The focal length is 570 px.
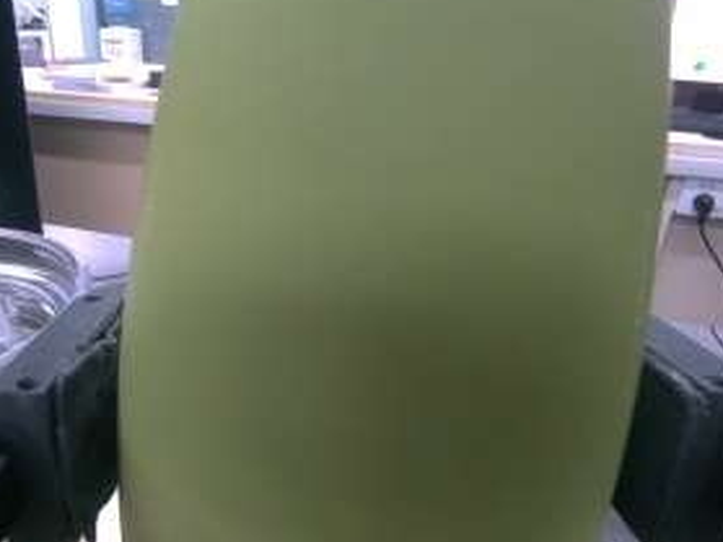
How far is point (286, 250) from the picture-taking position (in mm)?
55

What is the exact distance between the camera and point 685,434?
7.3 cm

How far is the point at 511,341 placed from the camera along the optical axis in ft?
0.189

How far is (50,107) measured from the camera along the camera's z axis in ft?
4.739

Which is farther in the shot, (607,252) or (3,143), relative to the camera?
(3,143)

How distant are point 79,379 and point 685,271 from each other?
1.531 meters

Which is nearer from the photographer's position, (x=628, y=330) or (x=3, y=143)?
(x=628, y=330)

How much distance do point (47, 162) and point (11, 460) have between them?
176.3cm

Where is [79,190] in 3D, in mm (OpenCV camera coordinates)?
(-838, -239, 1582)

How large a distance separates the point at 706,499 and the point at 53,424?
0.266 feet

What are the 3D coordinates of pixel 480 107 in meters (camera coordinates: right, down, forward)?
(0.011, -0.015, 0.055)

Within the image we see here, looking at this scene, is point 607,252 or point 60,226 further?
point 60,226

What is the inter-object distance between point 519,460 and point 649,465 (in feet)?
0.091

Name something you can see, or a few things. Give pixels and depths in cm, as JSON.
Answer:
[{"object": "green bottle", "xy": [392, 273], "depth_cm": 5.5}]

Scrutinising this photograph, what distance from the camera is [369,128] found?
5.4 cm

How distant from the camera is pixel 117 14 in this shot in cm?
353.9

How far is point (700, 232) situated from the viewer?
1343mm

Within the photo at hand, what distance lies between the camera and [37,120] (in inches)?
59.01
